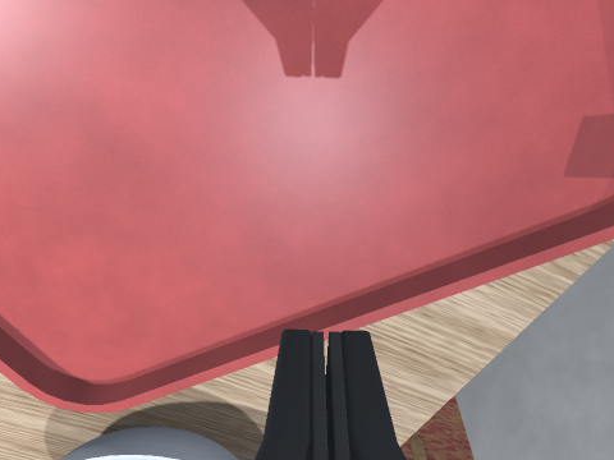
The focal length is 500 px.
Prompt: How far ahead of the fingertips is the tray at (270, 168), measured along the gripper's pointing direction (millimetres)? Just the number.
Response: 103

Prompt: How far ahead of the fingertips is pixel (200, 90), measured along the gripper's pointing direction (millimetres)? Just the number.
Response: 103

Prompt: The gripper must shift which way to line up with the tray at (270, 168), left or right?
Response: left

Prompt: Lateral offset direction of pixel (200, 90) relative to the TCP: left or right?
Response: left

